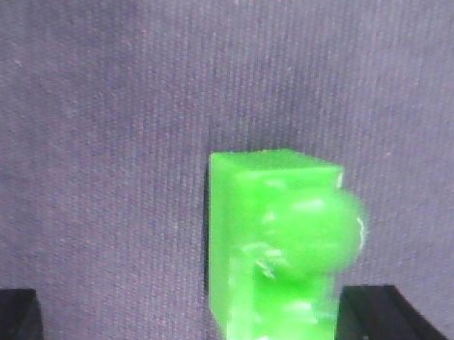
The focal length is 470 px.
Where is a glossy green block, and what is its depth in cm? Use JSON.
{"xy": [286, 228], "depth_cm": 13.7}
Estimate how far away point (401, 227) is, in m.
0.188
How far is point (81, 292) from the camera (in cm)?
19.9
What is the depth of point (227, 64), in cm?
17.9
